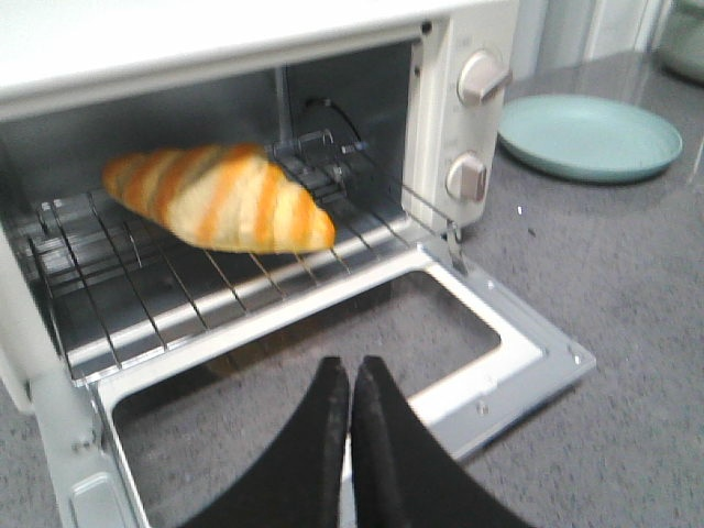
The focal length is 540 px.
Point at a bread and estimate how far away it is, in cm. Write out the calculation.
Location: (223, 198)
Edges: (218, 146), (218, 249)
Size in pixels = 249 - 146 = 103 px
Real size ≈ 6.7 cm
Depth = focal length · real size / size in pixels = 540 · 6.7 / 103 = 35.1 cm
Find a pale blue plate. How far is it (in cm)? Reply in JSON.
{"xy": [578, 138], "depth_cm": 64.1}
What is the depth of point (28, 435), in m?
0.33
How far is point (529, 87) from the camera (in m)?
0.79
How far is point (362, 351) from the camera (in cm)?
38.0
